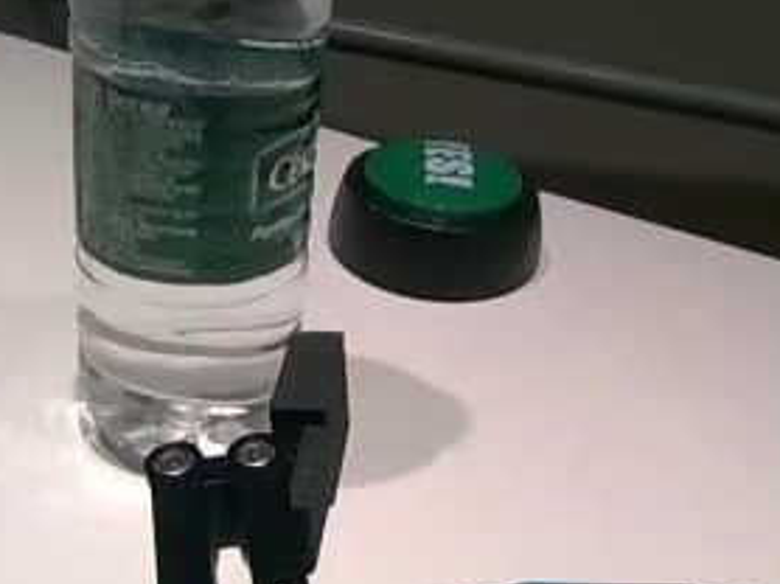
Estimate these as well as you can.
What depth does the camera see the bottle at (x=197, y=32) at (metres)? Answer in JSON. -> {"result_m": 0.244}
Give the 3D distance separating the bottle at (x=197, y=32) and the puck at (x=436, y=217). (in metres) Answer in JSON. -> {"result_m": 0.166}
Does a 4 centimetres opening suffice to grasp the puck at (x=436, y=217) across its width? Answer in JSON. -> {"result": false}
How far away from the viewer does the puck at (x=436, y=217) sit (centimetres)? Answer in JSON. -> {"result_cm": 40.0}
